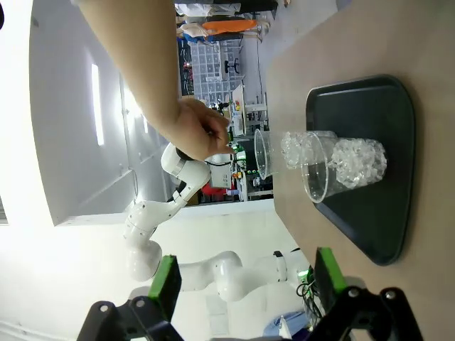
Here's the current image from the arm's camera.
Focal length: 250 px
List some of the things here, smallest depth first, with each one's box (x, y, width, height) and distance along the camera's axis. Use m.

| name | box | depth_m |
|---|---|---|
| clear plastic cup | [301, 131, 86, 72] | 0.300 |
| black tray | [306, 75, 109, 190] | 0.342 |
| blue cloth | [263, 311, 46, 25] | 2.100 |

